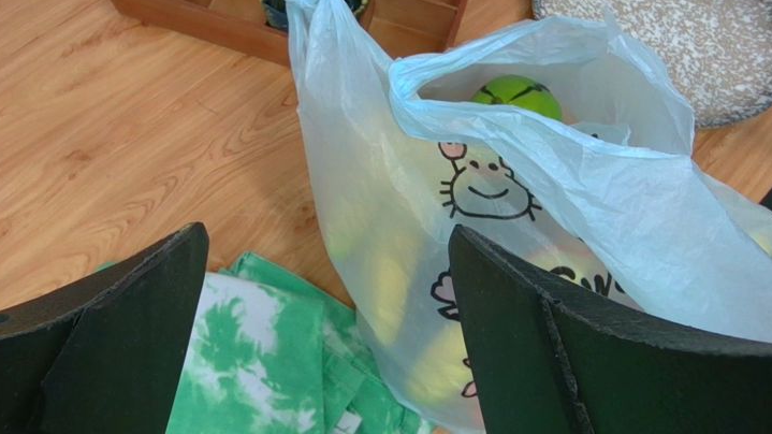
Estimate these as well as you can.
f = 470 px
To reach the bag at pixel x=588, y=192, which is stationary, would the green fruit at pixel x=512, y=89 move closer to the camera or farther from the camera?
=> closer
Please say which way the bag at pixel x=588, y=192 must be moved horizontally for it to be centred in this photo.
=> left
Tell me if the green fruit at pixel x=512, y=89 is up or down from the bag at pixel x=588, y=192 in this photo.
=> up
